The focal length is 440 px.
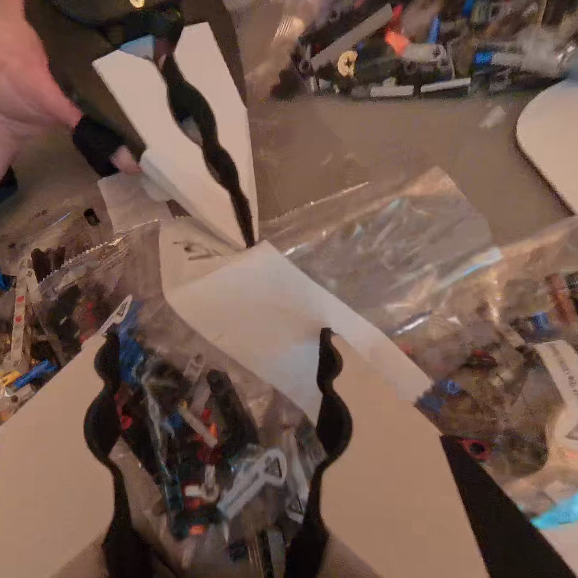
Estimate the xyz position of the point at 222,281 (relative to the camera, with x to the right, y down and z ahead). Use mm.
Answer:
(-26, -1, 165)

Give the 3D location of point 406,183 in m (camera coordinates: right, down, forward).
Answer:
(0.056, -0.049, 0.253)

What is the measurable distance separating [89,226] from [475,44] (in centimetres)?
24.4

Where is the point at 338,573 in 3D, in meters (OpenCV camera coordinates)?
(0.008, 0.046, 0.064)

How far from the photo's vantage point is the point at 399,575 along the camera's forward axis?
6.0cm

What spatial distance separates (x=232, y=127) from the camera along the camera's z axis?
0.23m

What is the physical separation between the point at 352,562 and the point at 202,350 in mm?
152

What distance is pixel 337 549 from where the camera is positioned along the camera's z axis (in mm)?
64

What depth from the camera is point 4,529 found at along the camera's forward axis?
2.24 inches

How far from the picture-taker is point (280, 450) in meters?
0.17

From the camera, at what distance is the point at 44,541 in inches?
2.21

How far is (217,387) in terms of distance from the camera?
19.1 cm

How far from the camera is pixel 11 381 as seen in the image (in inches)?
9.16

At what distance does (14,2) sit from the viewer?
0.23 metres
